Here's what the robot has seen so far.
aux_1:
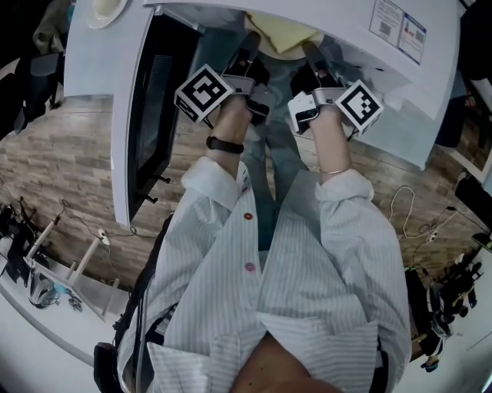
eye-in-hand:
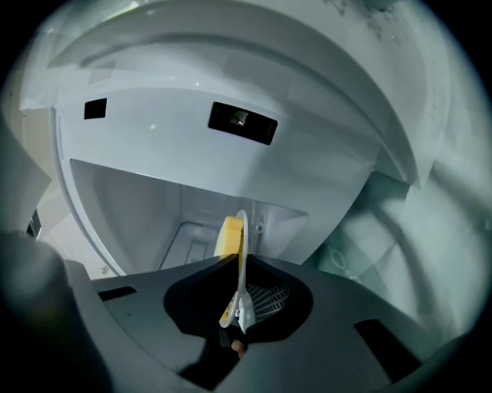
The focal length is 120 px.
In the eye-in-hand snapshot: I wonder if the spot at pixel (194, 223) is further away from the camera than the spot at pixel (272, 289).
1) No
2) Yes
2)
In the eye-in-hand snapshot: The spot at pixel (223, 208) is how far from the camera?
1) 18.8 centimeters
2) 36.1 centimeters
2)
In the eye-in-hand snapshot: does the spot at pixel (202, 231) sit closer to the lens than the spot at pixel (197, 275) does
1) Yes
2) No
2)
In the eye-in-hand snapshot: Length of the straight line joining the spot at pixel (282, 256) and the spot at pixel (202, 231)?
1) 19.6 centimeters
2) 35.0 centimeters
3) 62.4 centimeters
2)
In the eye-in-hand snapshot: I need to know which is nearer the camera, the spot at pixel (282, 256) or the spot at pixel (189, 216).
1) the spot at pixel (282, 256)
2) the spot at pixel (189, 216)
1)
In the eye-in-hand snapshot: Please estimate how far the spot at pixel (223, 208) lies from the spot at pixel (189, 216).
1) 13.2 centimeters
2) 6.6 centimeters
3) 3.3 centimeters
1)
